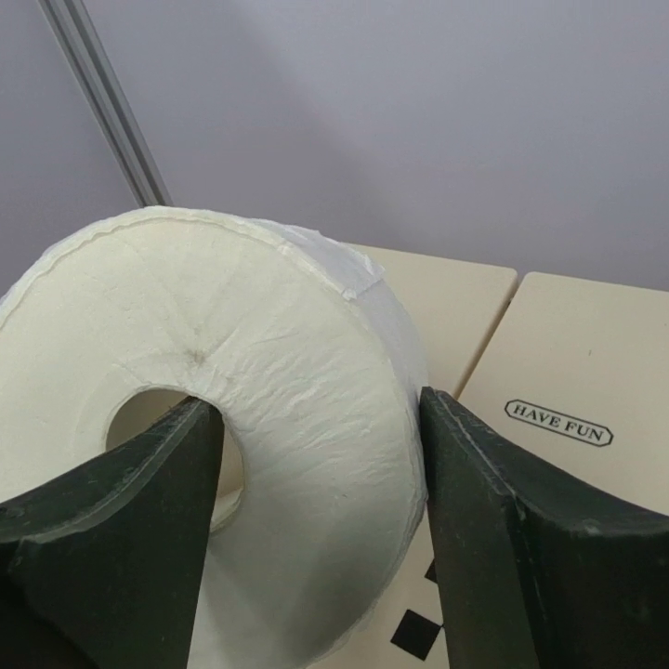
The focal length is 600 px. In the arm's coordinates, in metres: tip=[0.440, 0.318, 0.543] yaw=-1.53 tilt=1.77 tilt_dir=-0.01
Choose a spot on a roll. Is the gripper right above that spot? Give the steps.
Roll: at (220, 308)
Going straight down, the gripper lands at: (315, 401)
Offset right in the picture ~ -0.012 m
Offset up in the picture ~ -0.003 m
Picture right, in the arm's axes = (cos(yaw), sin(yaw)) = (cos(-1.53), sin(-1.53)) = (0.041, -0.999)
Picture up, in the arm's axes = (-sin(yaw), cos(yaw)) = (0.999, 0.041)
Move = offset right * picture right + offset up * picture up = -0.012 * (0.041, -0.999) + (-0.003) * (0.999, 0.041) = (-0.003, 0.012) m
Goal = tip + move = (0.440, 0.318) + (-0.003, 0.012) = (0.437, 0.330) m
Length of the move = sqrt((-0.003)**2 + 0.012**2) = 0.012 m
Lined up (within 0.02 m)? 0.012 < 0.02, so yes
